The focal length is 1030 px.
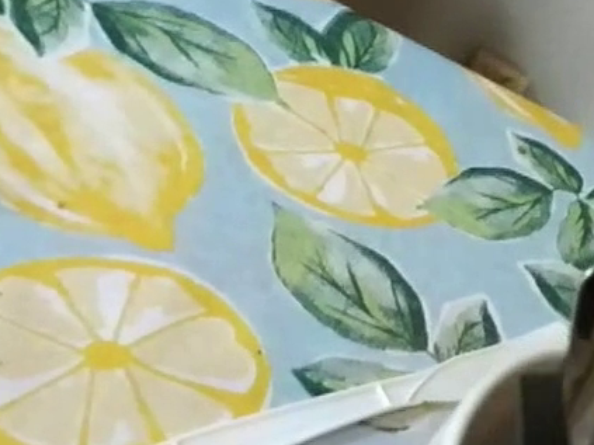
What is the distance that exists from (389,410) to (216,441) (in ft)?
0.163

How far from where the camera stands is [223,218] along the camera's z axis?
31.3 centimetres

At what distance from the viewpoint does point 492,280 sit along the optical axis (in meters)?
0.332

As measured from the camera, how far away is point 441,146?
36.8 cm

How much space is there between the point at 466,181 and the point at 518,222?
2.3cm

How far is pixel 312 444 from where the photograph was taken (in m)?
0.271

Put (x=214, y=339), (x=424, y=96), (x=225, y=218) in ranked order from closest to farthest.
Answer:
1. (x=214, y=339)
2. (x=225, y=218)
3. (x=424, y=96)

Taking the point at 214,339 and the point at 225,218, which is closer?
the point at 214,339

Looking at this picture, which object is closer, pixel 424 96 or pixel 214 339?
pixel 214 339

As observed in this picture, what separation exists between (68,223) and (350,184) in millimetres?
90

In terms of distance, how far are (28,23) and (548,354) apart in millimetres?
211

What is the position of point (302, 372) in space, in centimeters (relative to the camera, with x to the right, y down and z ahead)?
(0.2, 4.1, 28.5)

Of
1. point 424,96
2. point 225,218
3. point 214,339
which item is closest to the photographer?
point 214,339

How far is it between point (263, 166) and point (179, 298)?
62 millimetres

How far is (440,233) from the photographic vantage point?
1.109 ft

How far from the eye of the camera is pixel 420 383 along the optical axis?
0.294m

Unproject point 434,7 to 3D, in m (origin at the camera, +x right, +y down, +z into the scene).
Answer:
(0.198, -0.306, 1.491)

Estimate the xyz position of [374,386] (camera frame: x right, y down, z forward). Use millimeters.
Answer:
(21, 46, 288)

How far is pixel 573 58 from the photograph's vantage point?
1469 mm

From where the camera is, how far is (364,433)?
0.278m

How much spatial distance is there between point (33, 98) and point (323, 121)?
90mm

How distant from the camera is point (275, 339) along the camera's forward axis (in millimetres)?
289
